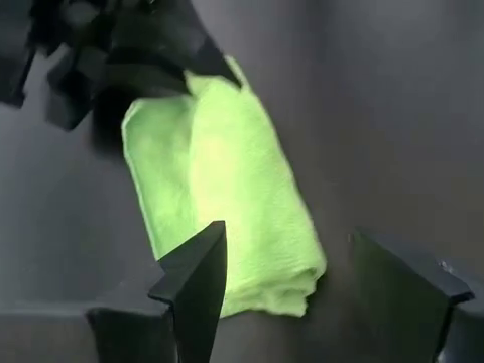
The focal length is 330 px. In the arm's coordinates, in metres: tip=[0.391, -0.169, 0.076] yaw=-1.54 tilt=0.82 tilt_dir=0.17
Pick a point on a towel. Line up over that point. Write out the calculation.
Towel: at (209, 164)
Going straight down, the gripper lands at: (296, 268)
Offset right in the picture ≈ -0.042 m
Offset up in the picture ≈ 0.055 m
Picture right, in the arm's axes = (cos(yaw), sin(yaw)) = (cos(-1.54), sin(-1.54)) = (0.031, -1.000)
Picture up, in the arm's axes = (-sin(yaw), cos(yaw)) = (1.000, 0.031)
Move = offset right * picture right + offset up * picture up = -0.042 * (0.031, -1.000) + 0.055 * (1.000, 0.031) = (0.054, 0.044) m
Target = tip + move = (0.391, -0.169) + (0.054, 0.044) = (0.445, -0.125) m
Distance to move = sqrt(0.054^2 + 0.044^2) = 0.070 m
Lined up already (within 0.02 m)? 0.070 >= 0.02, so no
